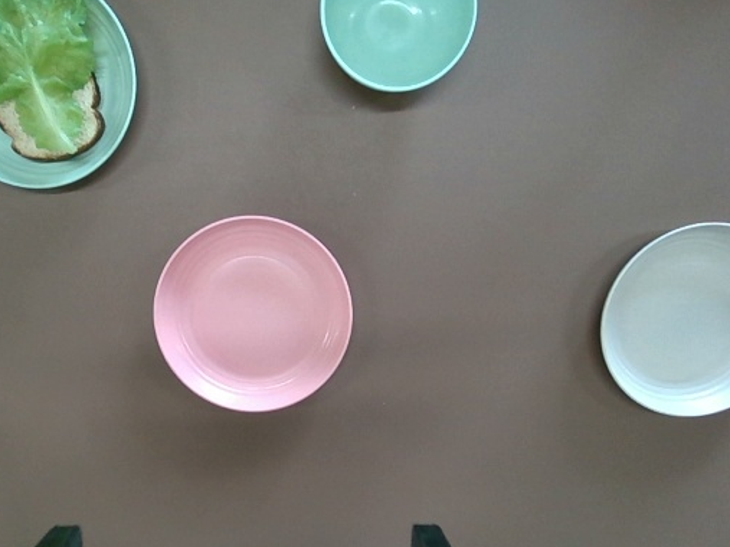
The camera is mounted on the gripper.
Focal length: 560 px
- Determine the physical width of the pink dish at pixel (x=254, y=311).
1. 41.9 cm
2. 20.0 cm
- 2
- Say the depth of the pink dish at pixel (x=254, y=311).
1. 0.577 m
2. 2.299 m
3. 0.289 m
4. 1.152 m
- 1
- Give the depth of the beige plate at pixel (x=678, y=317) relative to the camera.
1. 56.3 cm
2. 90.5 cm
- 1
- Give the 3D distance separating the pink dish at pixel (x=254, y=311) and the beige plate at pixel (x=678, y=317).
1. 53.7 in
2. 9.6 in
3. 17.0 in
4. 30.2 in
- 3
